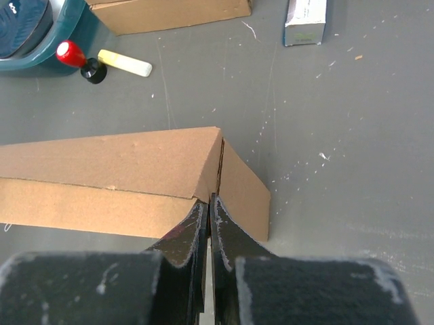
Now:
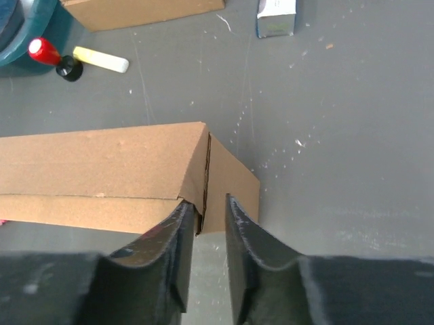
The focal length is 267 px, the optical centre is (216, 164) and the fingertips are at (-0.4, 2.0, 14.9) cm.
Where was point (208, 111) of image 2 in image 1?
[230, 118]
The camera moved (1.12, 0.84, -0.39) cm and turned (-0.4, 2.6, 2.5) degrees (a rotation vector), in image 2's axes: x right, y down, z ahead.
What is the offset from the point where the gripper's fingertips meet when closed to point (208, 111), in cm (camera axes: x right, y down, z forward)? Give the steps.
Match in image 1: (230, 118)
Lens distortion: small
Without the rotation = (230, 118) rotated by (0.4, -2.6, -2.5) degrees = (216, 116)
Disparity in x = 216 - 208 = 8 px, too small to triangulate
Estimated depth ≈ 37.2 cm
Right of the camera = (x - centre x) * depth / focal length = (208 - 216) * 37.2 / 267 = -1.1 cm
Down from the camera = (y - centre y) * depth / focal length = (111 - 164) * 37.2 / 267 = -7.4 cm
Offset = (right, down, depth) - fingertips = (-1.1, -7.4, 37.2) - (-0.4, 2.0, 14.9) = (-0.7, -9.4, 22.3) cm
If I closed now, would that point be between the fingertips? no
